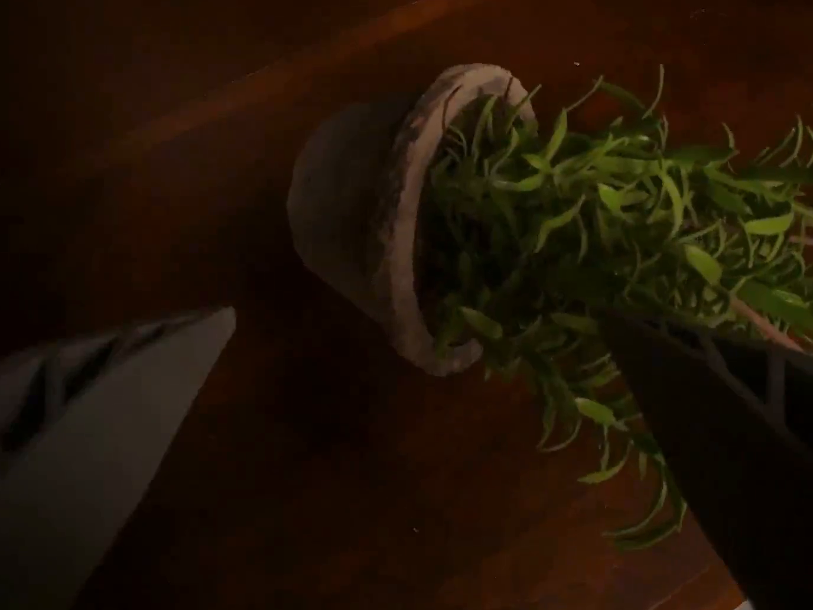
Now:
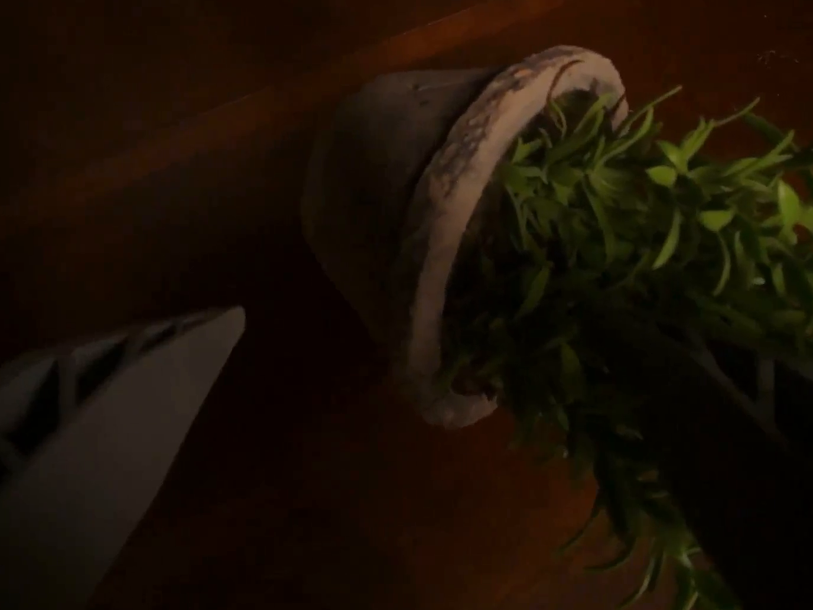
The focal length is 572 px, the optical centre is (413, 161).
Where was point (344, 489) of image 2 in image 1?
[343, 343]
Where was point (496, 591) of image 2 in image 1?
[455, 415]
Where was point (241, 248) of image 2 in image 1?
[266, 179]
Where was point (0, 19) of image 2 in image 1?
[82, 9]
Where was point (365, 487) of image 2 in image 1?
[358, 341]
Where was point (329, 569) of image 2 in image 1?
[331, 400]
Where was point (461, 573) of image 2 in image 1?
[429, 401]
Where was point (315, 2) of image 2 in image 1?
out of view
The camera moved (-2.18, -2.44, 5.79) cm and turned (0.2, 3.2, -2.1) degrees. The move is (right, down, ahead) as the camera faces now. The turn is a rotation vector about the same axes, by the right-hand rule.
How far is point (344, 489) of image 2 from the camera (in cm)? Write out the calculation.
In image 1: (343, 343)
Lens distortion: too large to triangulate
Depth ≈ 15.8 cm
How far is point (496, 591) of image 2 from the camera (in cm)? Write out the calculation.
In image 1: (455, 415)
Lens distortion: too large to triangulate
Depth ≈ 14.3 cm
